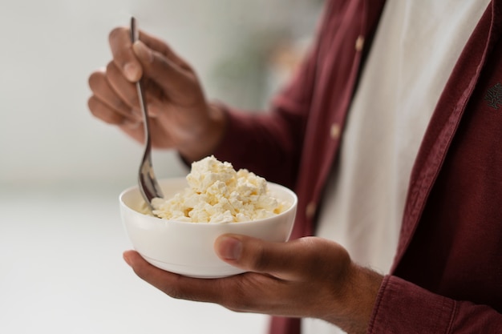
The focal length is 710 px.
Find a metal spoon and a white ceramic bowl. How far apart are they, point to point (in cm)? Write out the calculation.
Metal spoon: pixel (145, 164), depth ~ 61.3 cm
White ceramic bowl: pixel (195, 235), depth ~ 50.8 cm
Gap in the image plane ~ 7.2 cm
Depth gap = 61.3 - 50.8 = 10.5 cm
Straight-line distance = sqrt(gap in the image plane**2 + depth gap**2) = sqrt(7.2**2 + 10.5**2) = 12.7 cm
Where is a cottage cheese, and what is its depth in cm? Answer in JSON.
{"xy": [220, 195], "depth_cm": 53.8}
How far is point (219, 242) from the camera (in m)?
0.495
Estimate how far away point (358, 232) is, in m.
0.735
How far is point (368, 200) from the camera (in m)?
0.734
